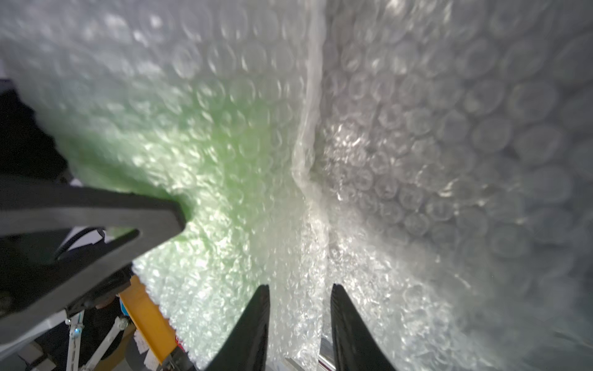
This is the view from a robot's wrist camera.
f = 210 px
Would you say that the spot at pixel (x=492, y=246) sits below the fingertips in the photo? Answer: No.
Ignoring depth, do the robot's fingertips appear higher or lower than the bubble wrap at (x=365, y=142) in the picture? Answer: The robot's fingertips are lower in the picture.
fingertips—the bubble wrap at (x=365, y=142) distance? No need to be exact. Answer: The bubble wrap at (x=365, y=142) sits 3 in from the gripper's fingertips.
